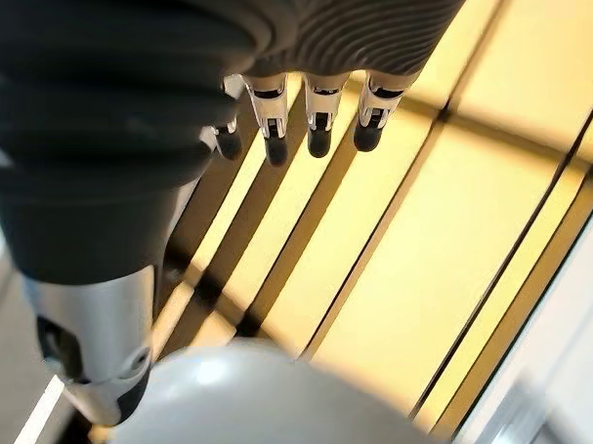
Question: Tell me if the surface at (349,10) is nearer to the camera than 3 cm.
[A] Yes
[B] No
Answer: [B]

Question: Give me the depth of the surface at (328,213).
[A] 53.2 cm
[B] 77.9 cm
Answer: [B]

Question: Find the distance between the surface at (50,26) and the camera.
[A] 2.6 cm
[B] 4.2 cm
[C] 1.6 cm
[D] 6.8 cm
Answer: [B]

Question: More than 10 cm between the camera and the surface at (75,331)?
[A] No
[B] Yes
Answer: [A]

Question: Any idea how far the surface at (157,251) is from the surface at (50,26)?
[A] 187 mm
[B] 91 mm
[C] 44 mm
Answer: [C]

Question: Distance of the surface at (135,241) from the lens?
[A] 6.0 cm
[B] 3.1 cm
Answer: [A]

